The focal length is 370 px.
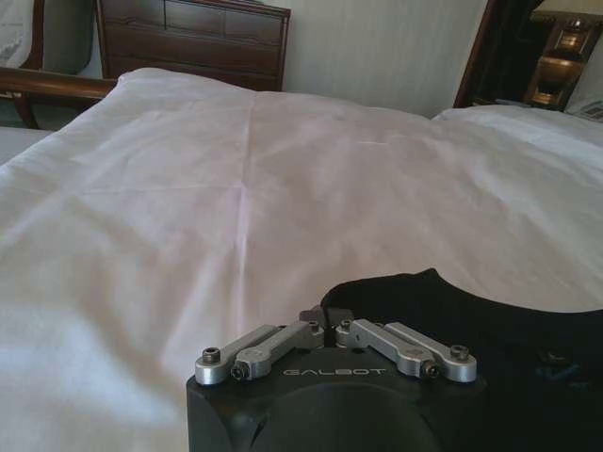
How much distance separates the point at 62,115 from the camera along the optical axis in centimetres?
241.9

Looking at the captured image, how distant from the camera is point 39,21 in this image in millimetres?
1915

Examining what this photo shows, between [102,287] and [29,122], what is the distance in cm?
245.4

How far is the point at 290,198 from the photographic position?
429 mm

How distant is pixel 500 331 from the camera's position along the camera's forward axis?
0.904 ft

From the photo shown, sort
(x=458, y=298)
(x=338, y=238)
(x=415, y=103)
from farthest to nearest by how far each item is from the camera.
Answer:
(x=415, y=103), (x=338, y=238), (x=458, y=298)

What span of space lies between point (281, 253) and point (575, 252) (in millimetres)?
352

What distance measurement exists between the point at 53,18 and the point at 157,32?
528 mm

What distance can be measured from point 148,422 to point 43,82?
115.7 cm

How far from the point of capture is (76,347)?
8.38 inches

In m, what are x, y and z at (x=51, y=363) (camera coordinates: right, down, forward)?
(-0.138, 0.073, 0.202)

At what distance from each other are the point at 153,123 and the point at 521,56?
319.5 centimetres

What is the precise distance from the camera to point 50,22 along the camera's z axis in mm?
1969

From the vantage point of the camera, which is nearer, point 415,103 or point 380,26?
point 380,26

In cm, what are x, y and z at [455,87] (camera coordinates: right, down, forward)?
(129.0, -122.2, 311.7)

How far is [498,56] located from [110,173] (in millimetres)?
3279

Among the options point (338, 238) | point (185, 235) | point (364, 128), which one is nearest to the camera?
point (185, 235)

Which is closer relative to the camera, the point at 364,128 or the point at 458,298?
the point at 458,298

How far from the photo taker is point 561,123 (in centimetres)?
103.8

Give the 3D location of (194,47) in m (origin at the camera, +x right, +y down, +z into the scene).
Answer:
(-0.673, -1.145, 2.294)

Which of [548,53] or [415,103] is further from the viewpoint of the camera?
[415,103]

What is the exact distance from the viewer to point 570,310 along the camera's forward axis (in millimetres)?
330

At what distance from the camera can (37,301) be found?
0.240 metres
